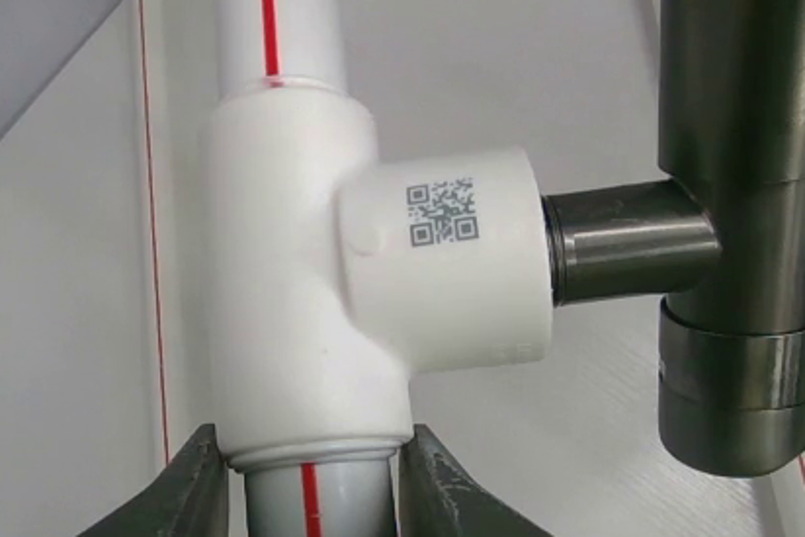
How far apart are the jaw tips and the white pipe at (790, 495)?
39.1 cm
